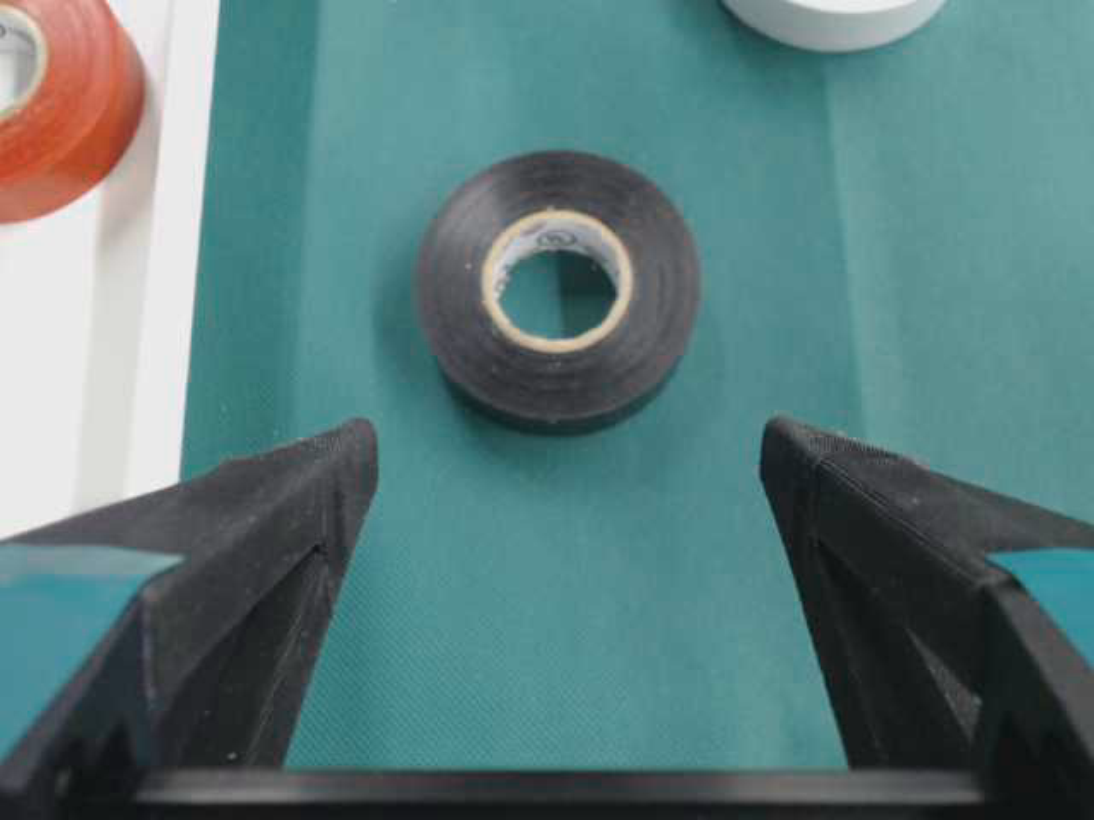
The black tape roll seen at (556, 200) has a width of 6.7 cm.
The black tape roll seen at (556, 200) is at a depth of 26.9 cm.
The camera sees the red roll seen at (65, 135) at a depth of 27.6 cm.
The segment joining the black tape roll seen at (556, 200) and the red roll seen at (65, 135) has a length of 12.6 cm.
